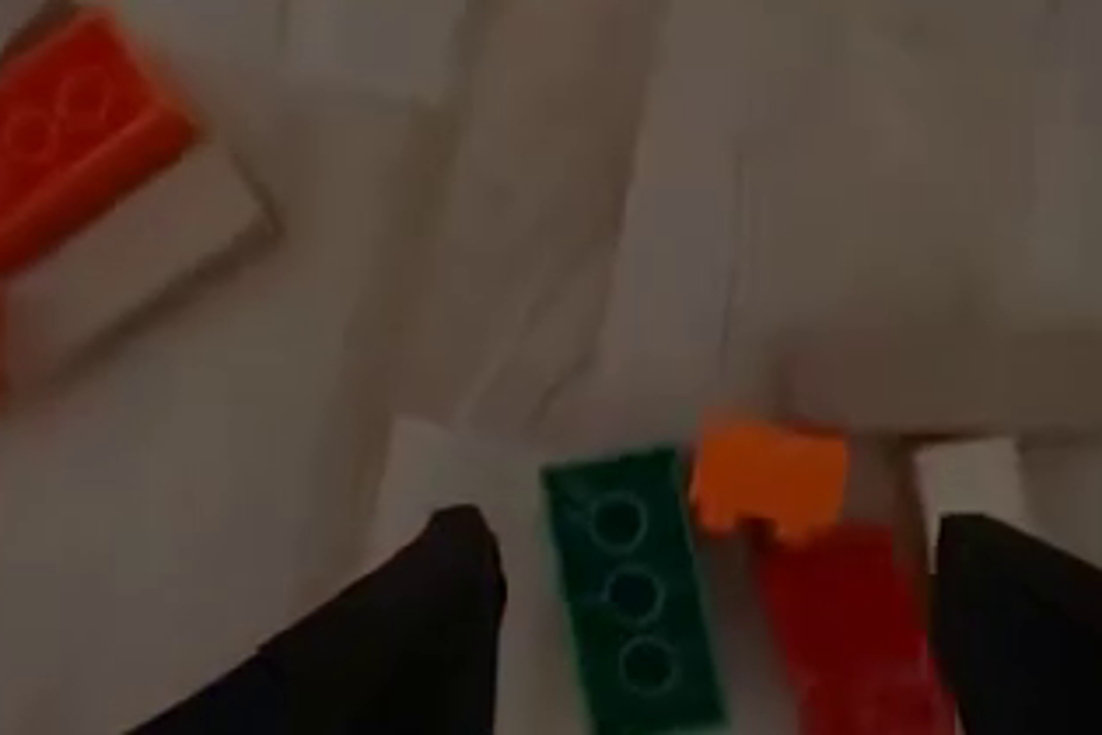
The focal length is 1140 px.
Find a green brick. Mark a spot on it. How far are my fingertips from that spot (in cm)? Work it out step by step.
Where the fingertips would meet: pixel (732, 571), depth ≈ 11.0 cm
Green brick: pixel (631, 589), depth ≈ 25.2 cm
Forward = object depth − fingertip depth = 25.2 − 11.0 = 14.2 cm
Right of the fingertips ≈ -0.9 cm
Down from the fingertips ≈ 2.9 cm
Distance = √(forward² + right² + down²) = √(14.2² + (-0.9)² + 2.9²) = 14.5 cm
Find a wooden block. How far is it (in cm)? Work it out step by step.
Location: (187, 222)
Edges: (0, 342), (242, 182)
Size in the image = √((242 − 0)² + (342 − 182)²) = 290 px
Physical size ≈ 7.0 cm
Depth = focal length × physical size ÷ size in the image = 1140 × 7.0 ÷ 290 = 27.5 cm
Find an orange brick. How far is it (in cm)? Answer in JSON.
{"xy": [71, 124], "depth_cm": 27.1}
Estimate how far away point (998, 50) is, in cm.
28.3
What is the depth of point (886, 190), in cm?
28.1
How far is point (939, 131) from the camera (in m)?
0.282
